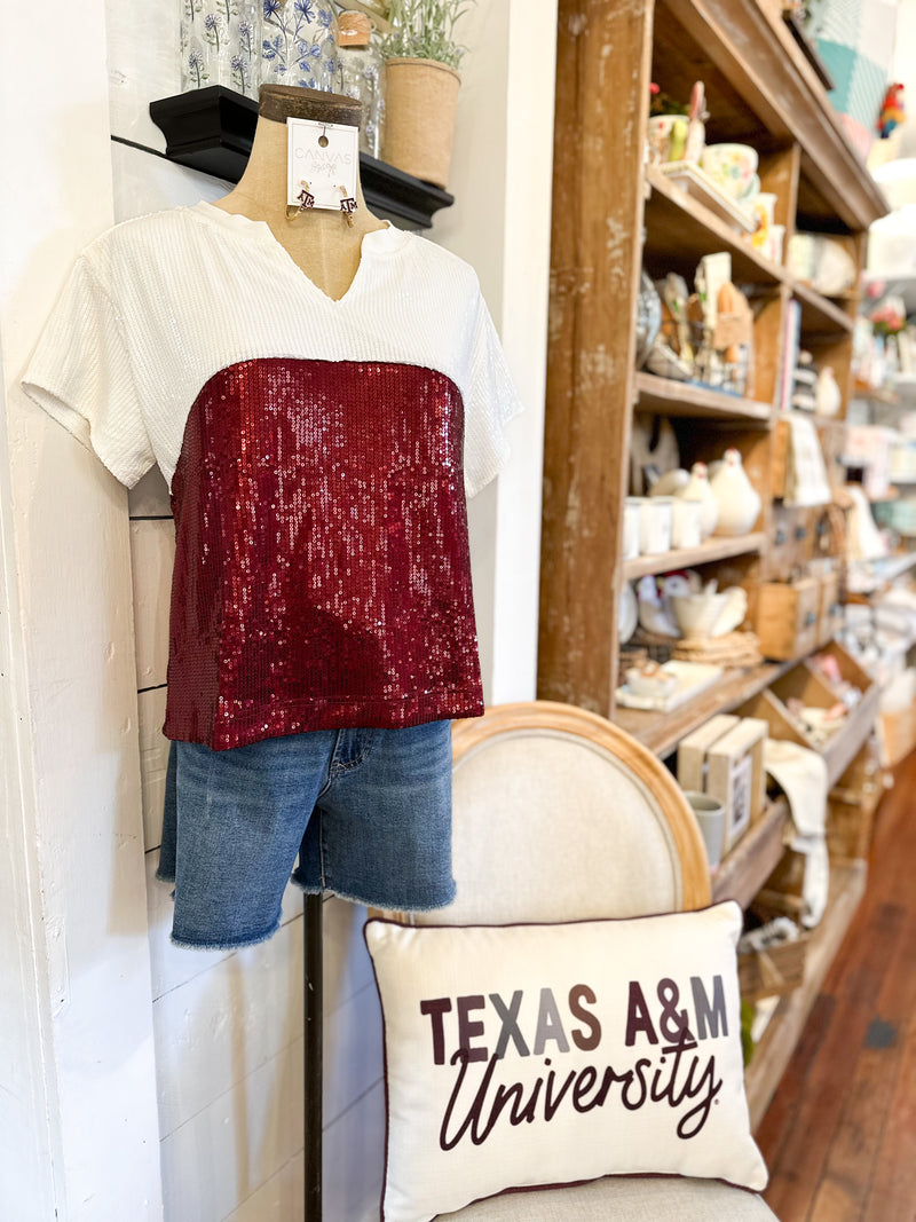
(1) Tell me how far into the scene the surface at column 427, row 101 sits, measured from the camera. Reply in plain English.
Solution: The surface at column 427, row 101 has a depth from the camera of 1.53 meters.
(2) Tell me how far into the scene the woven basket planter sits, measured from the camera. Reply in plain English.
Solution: The woven basket planter has a depth from the camera of 1.54 meters.
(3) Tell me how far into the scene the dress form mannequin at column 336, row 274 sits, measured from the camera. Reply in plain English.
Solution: The dress form mannequin at column 336, row 274 has a depth from the camera of 1.30 meters.
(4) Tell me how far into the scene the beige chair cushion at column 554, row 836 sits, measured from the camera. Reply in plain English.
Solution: The beige chair cushion at column 554, row 836 has a depth from the camera of 1.71 meters.
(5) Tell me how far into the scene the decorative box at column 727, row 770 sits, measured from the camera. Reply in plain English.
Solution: The decorative box at column 727, row 770 has a depth from the camera of 2.19 meters.
